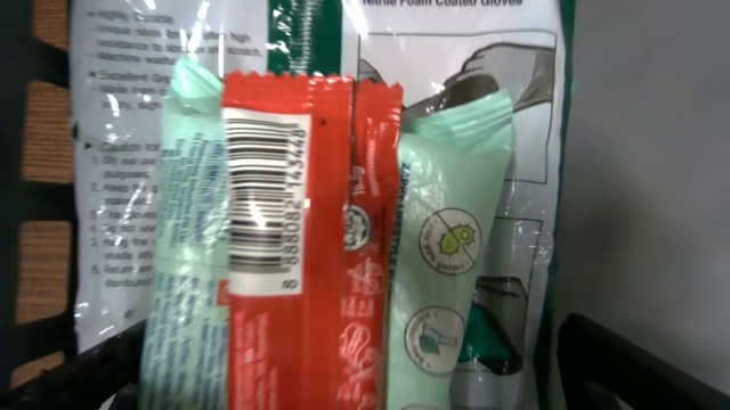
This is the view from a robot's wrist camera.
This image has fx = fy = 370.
> How long would the barcode be if I held it up to a ruler? Measure in inches. Digits only.
1.2
> Tell me the distance from the camera to the packet located at (454, 153). Measure in inches. Digits only.
2.9
> i need the depth for the orange-red pouch located at (288, 113)
Measure in inches. Digits only.
2.6
> Need depth of the barcode from the camera. Measure in inches. Digits only.
2.6
